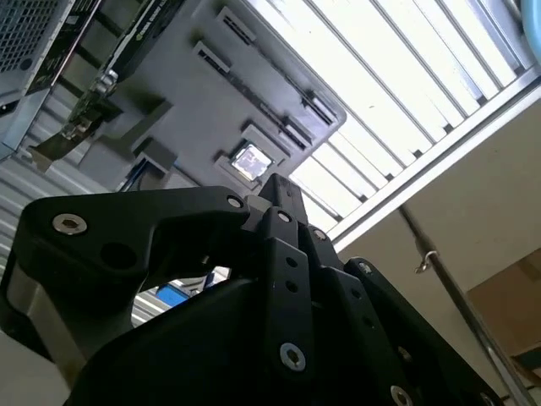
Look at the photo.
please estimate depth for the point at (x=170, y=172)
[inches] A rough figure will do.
14 inches
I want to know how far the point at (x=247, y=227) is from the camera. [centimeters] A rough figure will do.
11 centimeters
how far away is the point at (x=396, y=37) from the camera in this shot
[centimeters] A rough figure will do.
32 centimeters
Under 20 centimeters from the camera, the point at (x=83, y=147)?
nope
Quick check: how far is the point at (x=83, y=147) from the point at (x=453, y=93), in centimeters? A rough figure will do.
41 centimeters
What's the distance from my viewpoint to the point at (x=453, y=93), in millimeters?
342 millimeters
